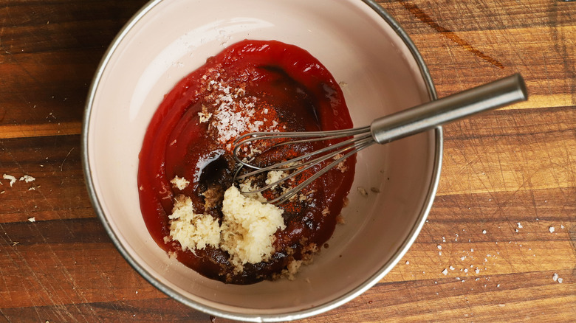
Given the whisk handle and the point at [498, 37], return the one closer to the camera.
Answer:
the whisk handle
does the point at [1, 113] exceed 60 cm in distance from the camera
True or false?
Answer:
false
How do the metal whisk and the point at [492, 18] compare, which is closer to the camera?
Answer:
the metal whisk
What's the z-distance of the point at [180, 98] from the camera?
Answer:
about 42.0 cm
